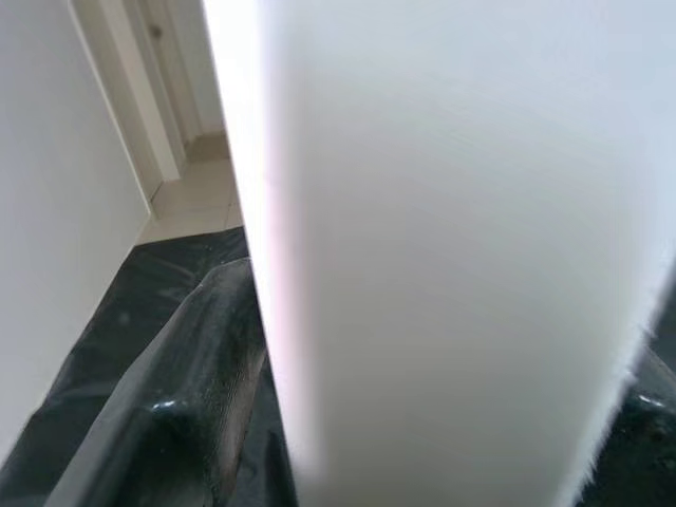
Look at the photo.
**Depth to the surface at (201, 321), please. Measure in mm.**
Seen from the camera, the surface at (201, 321) lies at a depth of 66 mm.

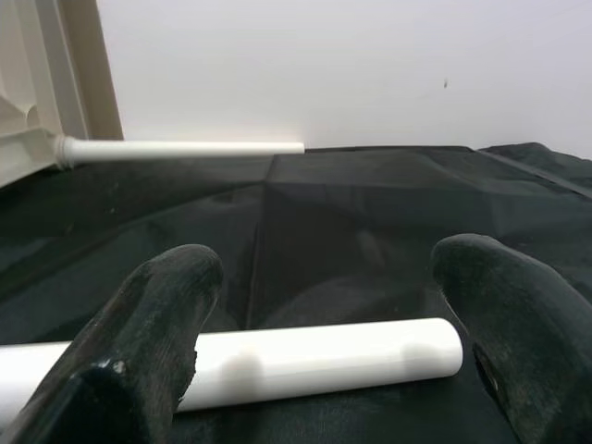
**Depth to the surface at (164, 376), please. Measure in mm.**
Seen from the camera, the surface at (164, 376) lies at a depth of 67 mm.

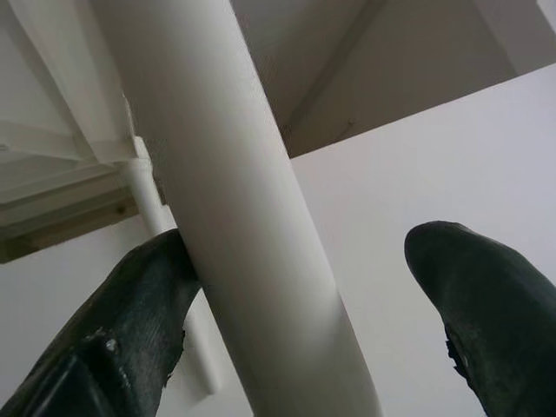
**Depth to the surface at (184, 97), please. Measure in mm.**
Seen from the camera, the surface at (184, 97) lies at a depth of 76 mm.

